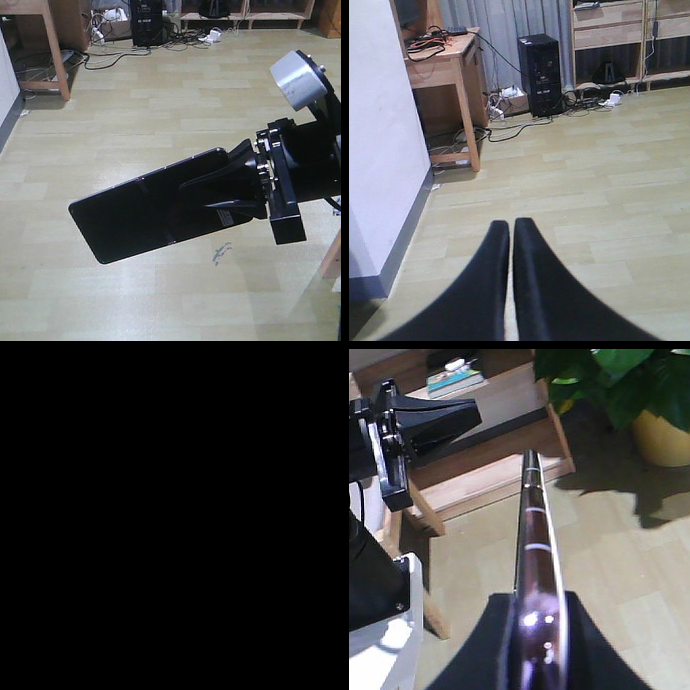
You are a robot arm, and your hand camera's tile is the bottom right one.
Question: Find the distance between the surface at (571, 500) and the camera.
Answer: 159.9 centimeters.

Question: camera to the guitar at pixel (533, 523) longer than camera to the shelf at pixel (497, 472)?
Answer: No.

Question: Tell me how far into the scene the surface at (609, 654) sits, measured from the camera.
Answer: 9.2 centimeters.

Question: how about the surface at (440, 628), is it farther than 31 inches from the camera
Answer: Yes.

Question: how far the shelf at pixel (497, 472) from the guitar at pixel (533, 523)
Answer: 161.0 centimeters.

